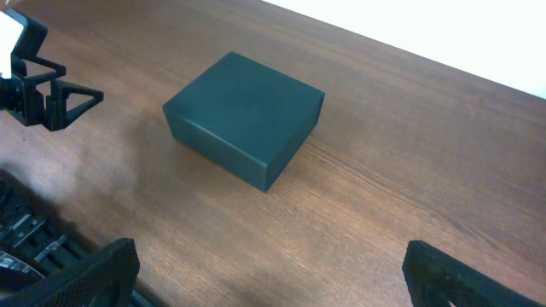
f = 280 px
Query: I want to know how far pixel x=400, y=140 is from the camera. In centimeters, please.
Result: roughly 52.7 centimeters
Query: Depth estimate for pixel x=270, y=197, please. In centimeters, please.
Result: roughly 45.0 centimeters
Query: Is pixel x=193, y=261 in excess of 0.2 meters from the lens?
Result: yep
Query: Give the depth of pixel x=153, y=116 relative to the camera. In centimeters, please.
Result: roughly 54.3 centimeters
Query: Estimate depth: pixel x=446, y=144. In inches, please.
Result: roughly 20.7 inches
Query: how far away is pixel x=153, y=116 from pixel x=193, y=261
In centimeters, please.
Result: roughly 29.8 centimeters
